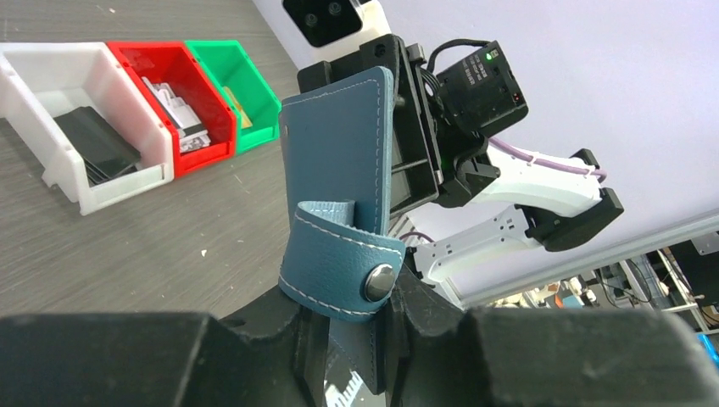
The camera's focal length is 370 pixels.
**Question:** Along the tool's pointing axis, how far past the tip is the holder near (335, 153)? Tell me briefly.
**Answer:** 0.7 centimeters in the pointing direction.

**Question:** What's the lateral misalignment of the holder near (335, 153) relative to the jaws? Tell me briefly.
**Answer:** Just about 0.5 centimeters to the left.

